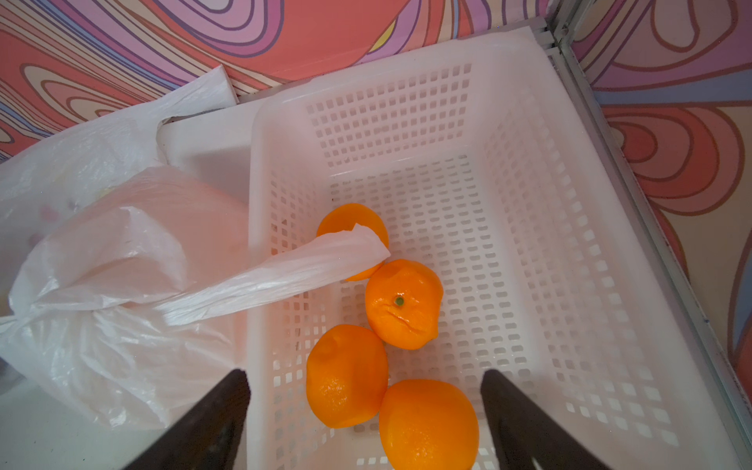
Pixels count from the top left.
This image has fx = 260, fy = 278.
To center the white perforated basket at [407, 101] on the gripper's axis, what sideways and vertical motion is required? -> Right by 4.3 centimeters, up by 8.2 centimeters.
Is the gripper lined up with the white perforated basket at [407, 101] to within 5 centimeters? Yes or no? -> No
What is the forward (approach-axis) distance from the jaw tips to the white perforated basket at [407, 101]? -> Approx. 24.0 centimeters.
